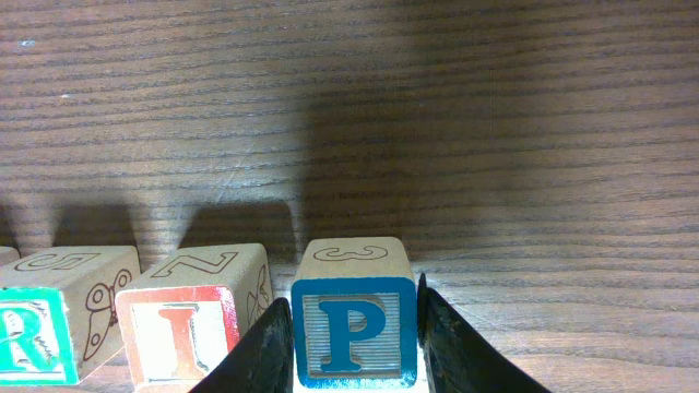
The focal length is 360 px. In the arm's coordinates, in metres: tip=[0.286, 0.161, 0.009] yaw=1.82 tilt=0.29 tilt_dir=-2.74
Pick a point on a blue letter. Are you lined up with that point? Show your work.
Blue letter: at (335, 309)
Where the gripper would land: (345, 325)
Gap right in the image ≈ -0.002 m
Gap up in the image ≈ 0.010 m
Image right, in the arm's axes = (cos(yaw), sin(yaw)) = (cos(1.82), sin(1.82)) = (-0.247, 0.969)
Image up, in the arm's axes = (-sin(yaw), cos(yaw)) = (-0.969, -0.247)
Move = gap right * image right + gap up * image up = -0.002 * (-0.247, 0.969) + 0.010 * (-0.969, -0.247) = (-0.009, -0.004) m
Target = tip + move = (0.286, 0.161) + (-0.009, -0.004) = (0.277, 0.157) m
Distance to move = sqrt((-0.009)^2 + (-0.004)^2) = 0.010 m
Lined up (within 0.02 m)? 0.010 < 0.02, so yes
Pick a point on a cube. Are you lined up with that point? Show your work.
Cube: at (198, 299)
Where the gripper would land: (345, 325)
Gap right in the image ≈ -0.036 m
Gap up in the image ≈ 0.010 m
Image right, in the arm's axes = (cos(yaw), sin(yaw)) = (cos(1.82), sin(1.82)) = (-0.247, 0.969)
Image up, in the arm's axes = (-sin(yaw), cos(yaw)) = (-0.969, -0.247)
Move = gap right * image right + gap up * image up = -0.036 * (-0.247, 0.969) + 0.010 * (-0.969, -0.247) = (-0.001, -0.037) m
Target = tip + move = (0.286, 0.161) + (-0.001, -0.037) = (0.285, 0.124) m
Distance to move = sqrt((-0.001)^2 + (-0.037)^2) = 0.037 m
Lined up (within 0.02 m)? 0.037 >= 0.02, so no
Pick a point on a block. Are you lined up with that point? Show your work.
Block: at (353, 289)
Where the gripper would land: (345, 325)
Gap right in the image ≈ 0.002 m
Gap up in the image ≈ 0.015 m
Image right, in the arm's axes = (cos(yaw), sin(yaw)) = (cos(1.82), sin(1.82)) = (-0.247, 0.969)
Image up, in the arm's axes = (-sin(yaw), cos(yaw)) = (-0.969, -0.247)
Move = gap right * image right + gap up * image up = 0.002 * (-0.247, 0.969) + 0.015 * (-0.969, -0.247) = (-0.015, -0.002) m
Target = tip + move = (0.286, 0.161) + (-0.015, -0.002) = (0.271, 0.159) m
Distance to move = sqrt((-0.015)^2 + (-0.002)^2) = 0.015 m
Lined up (within 0.02 m)? 0.015 < 0.02, so yes
